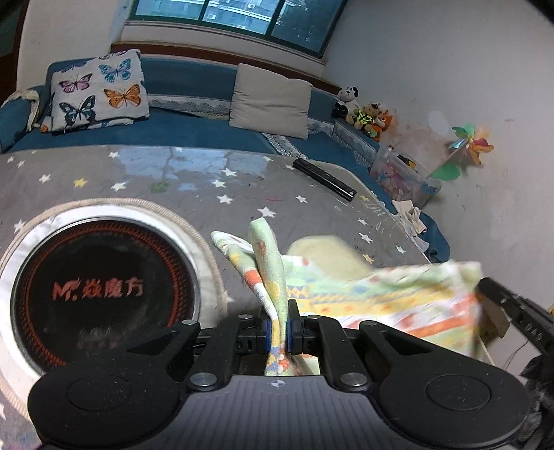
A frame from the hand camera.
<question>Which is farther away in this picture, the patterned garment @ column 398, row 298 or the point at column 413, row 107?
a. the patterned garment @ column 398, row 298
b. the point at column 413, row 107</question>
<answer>b</answer>
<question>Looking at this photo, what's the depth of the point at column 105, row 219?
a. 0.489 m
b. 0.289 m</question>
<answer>b</answer>
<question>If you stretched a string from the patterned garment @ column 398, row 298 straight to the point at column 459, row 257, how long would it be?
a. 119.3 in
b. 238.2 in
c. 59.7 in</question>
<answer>c</answer>
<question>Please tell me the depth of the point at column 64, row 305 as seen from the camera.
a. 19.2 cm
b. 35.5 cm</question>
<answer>a</answer>
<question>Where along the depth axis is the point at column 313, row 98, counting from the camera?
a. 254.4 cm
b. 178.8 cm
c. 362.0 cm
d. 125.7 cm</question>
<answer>b</answer>
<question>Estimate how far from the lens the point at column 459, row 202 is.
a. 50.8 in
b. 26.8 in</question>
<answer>a</answer>
